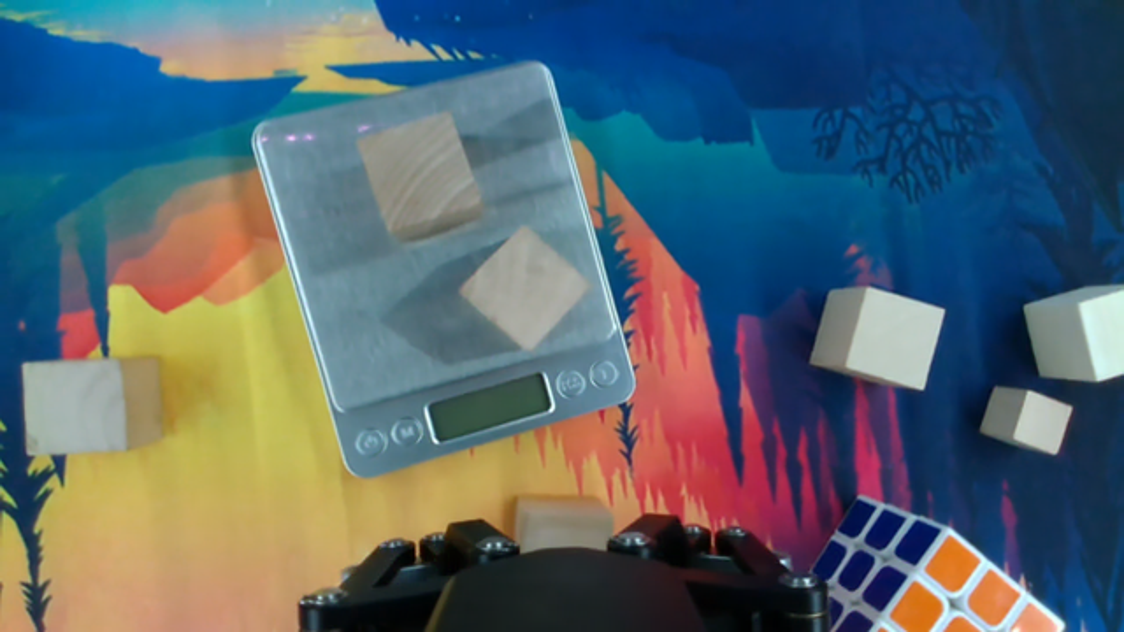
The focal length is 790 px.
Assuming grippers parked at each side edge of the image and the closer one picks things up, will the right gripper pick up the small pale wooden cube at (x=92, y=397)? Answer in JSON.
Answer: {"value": "no"}
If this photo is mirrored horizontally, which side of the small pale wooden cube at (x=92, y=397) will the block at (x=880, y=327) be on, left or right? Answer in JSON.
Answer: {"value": "left"}
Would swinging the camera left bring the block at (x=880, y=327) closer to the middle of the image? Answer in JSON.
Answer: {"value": "no"}
